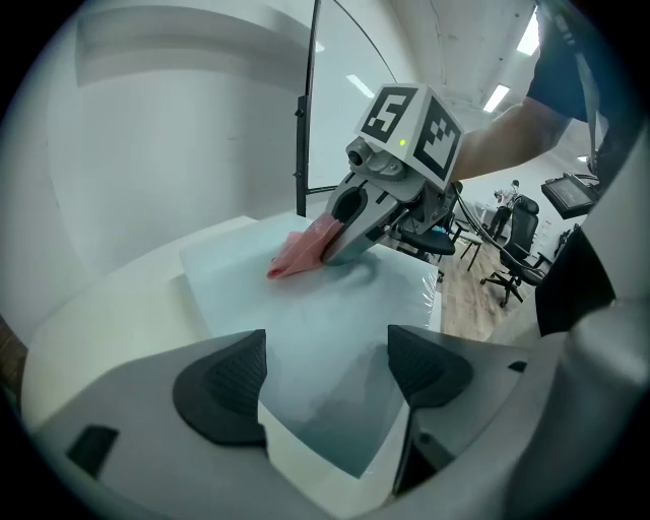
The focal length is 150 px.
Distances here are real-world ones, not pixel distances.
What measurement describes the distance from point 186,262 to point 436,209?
342mm

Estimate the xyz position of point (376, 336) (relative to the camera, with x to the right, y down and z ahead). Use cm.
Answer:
(4.4, 6.9, 12.1)

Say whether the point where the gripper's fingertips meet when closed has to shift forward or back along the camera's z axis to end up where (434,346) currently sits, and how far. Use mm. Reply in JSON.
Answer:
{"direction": "back", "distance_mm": 57}

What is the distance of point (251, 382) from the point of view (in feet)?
0.204

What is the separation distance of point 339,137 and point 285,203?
466 mm

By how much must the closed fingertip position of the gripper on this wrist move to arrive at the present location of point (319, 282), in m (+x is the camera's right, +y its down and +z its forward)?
(-0.015, -0.024, 0.063)

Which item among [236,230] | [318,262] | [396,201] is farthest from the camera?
[236,230]

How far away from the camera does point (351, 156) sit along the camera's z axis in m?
0.148

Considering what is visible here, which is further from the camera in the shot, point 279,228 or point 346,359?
point 279,228

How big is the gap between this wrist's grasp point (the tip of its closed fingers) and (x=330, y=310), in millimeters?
33

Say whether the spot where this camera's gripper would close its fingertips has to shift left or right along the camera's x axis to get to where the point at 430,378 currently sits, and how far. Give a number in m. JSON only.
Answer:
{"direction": "right", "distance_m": 0.037}

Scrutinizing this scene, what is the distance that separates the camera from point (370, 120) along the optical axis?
120 mm

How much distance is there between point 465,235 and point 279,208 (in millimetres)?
3057

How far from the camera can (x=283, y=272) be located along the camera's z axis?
0.507 ft

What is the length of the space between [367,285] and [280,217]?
0.852 feet

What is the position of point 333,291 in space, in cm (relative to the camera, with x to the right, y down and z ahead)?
(0.8, 3.7, 16.2)

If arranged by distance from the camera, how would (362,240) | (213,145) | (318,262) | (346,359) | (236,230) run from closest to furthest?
(346,359) < (362,240) < (318,262) < (236,230) < (213,145)

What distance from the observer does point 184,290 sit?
148 mm

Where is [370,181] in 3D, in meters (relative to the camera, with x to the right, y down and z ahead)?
(0.048, -0.083, 0.153)

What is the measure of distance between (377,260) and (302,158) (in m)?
0.435

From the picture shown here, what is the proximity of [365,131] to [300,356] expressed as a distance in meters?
0.213

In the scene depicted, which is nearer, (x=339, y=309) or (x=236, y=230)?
(x=339, y=309)

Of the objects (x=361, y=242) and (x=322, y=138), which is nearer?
(x=361, y=242)

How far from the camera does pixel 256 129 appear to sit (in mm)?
539

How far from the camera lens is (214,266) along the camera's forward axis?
0.617 feet

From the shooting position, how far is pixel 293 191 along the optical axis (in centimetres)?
87.2

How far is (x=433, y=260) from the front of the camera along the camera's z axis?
66.92 inches
